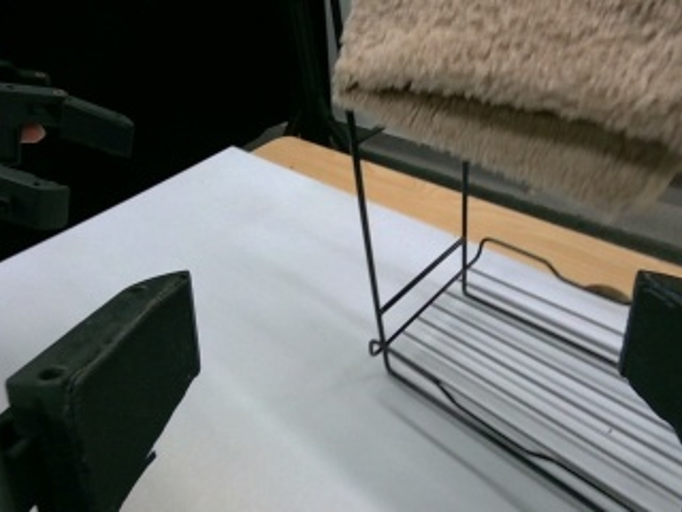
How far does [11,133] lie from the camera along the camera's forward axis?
11.22 inches

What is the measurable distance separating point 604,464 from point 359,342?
0.193m

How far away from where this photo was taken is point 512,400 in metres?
0.323

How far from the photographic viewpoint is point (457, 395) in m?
0.333

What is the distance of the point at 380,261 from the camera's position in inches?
18.16

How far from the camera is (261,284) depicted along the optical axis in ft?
1.520

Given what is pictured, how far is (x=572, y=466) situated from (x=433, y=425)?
90mm

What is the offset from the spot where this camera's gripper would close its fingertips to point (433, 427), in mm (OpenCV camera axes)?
(50, 110, 205)

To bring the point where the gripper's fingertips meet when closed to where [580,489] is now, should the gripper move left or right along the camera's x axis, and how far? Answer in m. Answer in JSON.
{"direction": "right", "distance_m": 0.130}

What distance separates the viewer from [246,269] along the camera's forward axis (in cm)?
48.5

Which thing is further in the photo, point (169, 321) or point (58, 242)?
point (58, 242)

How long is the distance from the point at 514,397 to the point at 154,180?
61.54 inches

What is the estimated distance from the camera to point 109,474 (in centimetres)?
6.7

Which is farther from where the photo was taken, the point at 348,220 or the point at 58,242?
the point at 58,242

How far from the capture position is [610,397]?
0.311m

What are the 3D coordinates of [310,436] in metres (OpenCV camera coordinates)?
(-0.021, 0.127, 0.328)

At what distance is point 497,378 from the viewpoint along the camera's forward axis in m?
0.339

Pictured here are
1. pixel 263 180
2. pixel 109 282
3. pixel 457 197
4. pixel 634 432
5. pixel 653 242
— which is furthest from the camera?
pixel 653 242

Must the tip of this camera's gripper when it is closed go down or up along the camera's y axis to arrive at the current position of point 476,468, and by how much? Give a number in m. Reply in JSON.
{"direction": "down", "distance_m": 0.128}

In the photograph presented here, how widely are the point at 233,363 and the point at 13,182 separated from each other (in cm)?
21.5

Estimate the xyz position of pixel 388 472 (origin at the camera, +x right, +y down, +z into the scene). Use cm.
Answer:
(3.2, 14.1, 29.9)

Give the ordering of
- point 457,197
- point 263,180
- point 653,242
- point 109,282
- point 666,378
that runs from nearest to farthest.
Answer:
point 666,378
point 109,282
point 457,197
point 263,180
point 653,242

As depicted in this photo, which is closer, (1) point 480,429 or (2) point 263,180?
(1) point 480,429

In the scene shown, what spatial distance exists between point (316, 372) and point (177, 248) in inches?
9.95

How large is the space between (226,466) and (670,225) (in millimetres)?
1473

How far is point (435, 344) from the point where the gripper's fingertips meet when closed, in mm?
275

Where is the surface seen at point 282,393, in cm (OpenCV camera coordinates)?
(-4.5, 10.6, 36.0)
